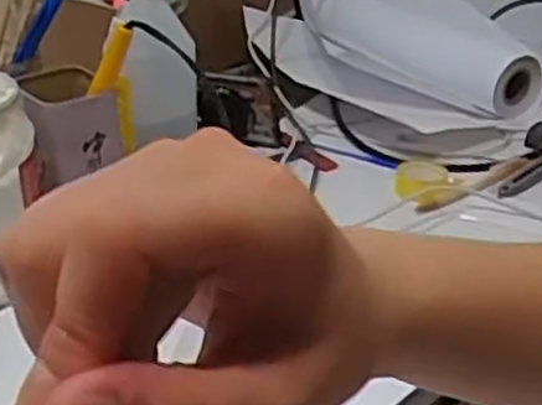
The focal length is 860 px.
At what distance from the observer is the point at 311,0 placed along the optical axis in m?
1.24

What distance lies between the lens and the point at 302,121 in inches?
35.17

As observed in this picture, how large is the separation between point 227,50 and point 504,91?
1.130ft

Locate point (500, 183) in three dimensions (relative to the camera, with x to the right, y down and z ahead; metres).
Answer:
(0.201, -0.017, 0.763)

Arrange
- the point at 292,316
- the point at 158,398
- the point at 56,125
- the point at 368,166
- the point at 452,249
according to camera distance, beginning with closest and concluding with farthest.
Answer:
1. the point at 158,398
2. the point at 292,316
3. the point at 452,249
4. the point at 56,125
5. the point at 368,166

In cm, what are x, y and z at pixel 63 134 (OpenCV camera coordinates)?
(-16.0, -5.3, 66.1)

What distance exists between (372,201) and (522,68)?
246mm

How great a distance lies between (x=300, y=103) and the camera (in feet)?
3.16

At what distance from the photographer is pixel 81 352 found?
0.17 meters

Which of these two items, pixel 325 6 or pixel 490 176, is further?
pixel 325 6

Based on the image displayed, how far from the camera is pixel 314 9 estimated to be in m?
1.23

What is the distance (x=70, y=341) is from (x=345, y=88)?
786mm

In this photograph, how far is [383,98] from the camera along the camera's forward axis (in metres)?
0.91

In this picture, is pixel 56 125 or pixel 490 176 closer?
pixel 56 125

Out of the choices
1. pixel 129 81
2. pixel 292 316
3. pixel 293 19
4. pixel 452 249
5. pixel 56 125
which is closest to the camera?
pixel 292 316

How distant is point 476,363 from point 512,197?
47.5 centimetres

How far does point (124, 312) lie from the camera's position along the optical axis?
0.558 ft

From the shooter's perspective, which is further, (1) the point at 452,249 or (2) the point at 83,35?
(2) the point at 83,35

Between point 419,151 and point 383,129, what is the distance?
59 mm

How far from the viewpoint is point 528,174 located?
0.78 m

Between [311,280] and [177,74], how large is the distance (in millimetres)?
593

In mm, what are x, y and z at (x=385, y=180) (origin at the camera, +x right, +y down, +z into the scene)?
(106, -21, 808)

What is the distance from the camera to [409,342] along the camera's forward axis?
10.38 inches
